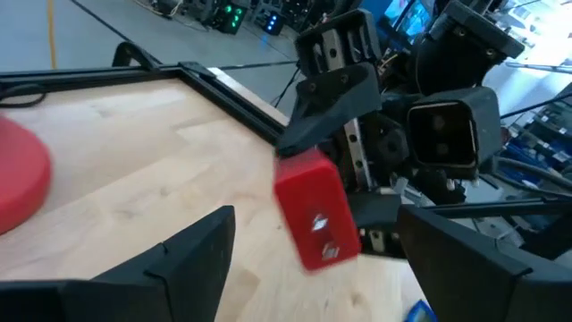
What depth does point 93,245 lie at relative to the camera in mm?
245

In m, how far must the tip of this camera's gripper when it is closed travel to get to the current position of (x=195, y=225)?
0.044

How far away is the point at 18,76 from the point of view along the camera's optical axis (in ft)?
1.077

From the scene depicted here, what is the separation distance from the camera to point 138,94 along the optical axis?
1.500 ft

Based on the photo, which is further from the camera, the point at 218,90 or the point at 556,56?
the point at 556,56

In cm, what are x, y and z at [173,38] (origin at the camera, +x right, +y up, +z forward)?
(-130.2, 143.1, 326.8)

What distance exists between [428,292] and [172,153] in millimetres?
368

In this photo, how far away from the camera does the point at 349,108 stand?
0.171 meters

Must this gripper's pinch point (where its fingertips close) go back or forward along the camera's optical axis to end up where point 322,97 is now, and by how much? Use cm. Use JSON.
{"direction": "forward", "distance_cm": 8.6}

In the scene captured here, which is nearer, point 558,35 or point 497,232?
point 497,232

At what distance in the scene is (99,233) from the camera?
0.839ft

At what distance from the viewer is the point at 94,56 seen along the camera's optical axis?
2.129m

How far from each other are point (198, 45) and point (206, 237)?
3867 millimetres

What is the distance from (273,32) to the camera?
5.795 meters

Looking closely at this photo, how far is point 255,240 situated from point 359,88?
23.6 centimetres

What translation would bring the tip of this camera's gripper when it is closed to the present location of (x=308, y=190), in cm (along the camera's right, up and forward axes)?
(-0.2, 0.8, 0.6)

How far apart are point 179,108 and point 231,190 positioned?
7.58 inches

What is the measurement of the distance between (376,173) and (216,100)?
1.413ft

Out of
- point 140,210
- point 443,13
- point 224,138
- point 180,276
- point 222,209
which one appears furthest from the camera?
point 224,138

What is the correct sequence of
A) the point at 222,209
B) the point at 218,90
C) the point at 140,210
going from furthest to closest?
the point at 218,90 → the point at 140,210 → the point at 222,209

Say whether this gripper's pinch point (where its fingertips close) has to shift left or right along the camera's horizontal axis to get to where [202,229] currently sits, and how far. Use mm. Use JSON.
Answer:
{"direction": "left", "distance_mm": 35}

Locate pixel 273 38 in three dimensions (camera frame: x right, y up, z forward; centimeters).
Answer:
(-29.1, 252.2, 582.3)

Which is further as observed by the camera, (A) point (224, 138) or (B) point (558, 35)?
(B) point (558, 35)

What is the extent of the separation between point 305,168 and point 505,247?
7.0cm

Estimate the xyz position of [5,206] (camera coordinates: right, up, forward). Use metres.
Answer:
(-0.209, -0.031, 0.212)

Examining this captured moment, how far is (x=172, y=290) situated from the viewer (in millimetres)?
62

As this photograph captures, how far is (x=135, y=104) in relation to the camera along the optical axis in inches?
17.00
